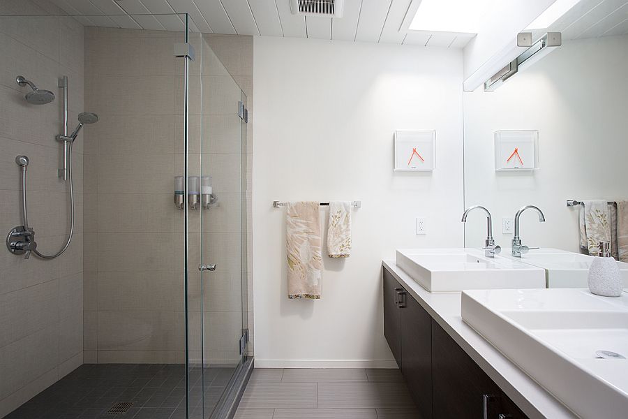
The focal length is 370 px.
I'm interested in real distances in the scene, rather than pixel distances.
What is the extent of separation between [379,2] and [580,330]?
1864 mm

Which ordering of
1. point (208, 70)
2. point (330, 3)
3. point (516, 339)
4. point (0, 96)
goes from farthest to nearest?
point (330, 3) → point (208, 70) → point (0, 96) → point (516, 339)

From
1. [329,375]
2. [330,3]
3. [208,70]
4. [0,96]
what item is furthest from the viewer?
[329,375]

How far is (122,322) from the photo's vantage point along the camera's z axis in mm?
1447

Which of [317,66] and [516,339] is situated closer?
[516,339]

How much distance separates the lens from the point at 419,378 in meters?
1.63

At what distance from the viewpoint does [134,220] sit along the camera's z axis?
1.44 m

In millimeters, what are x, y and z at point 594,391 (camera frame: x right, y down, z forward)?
(488, 316, 641)

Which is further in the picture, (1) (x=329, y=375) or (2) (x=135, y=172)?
(1) (x=329, y=375)

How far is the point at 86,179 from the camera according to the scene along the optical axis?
4.67 ft

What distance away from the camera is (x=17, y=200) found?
141 centimetres

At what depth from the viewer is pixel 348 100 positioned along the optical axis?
8.46 feet

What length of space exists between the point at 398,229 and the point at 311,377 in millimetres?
1156

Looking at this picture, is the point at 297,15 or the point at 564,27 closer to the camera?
the point at 564,27

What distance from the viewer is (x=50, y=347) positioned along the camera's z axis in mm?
1410

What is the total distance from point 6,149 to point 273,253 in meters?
1.58

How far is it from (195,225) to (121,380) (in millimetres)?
649

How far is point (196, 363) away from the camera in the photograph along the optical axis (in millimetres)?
1572

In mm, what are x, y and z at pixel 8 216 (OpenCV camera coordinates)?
(-1170, 28, 1410)

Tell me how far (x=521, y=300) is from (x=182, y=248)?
1.23m

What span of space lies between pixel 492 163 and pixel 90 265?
2.05m

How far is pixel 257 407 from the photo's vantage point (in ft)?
6.90

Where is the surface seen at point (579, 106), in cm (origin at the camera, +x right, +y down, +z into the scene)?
(99, -38, 138)
